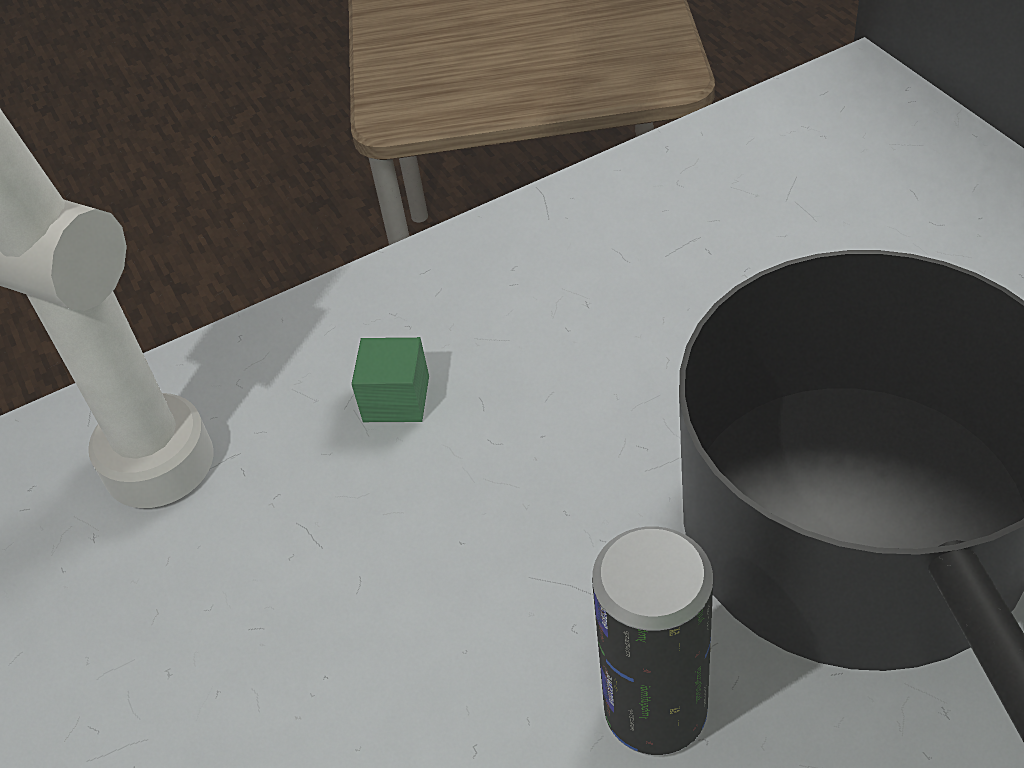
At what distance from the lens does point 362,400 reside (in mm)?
773

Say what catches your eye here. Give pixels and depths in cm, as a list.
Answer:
- pot (863,455): 73.0 cm

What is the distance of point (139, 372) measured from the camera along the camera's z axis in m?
0.71

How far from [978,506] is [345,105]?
1.79 meters

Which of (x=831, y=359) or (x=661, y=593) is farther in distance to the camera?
(x=831, y=359)

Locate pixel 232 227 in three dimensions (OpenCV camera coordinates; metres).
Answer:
(-0.473, -0.265, 2.090)

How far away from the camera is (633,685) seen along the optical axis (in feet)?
1.87

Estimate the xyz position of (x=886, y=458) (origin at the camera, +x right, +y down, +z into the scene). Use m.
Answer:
(0.220, 0.044, 0.727)

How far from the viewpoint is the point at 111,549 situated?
74.5 cm

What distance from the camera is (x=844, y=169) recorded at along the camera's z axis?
90.4 cm

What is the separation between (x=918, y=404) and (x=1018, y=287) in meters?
0.13

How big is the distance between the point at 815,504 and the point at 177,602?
373 millimetres

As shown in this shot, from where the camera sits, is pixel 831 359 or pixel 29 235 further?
pixel 831 359

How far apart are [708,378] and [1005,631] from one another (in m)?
0.23

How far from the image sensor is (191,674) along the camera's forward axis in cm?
68.3

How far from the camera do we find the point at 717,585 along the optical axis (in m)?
0.67

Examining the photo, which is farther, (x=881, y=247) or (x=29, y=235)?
(x=881, y=247)

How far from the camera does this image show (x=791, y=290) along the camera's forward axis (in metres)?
0.70
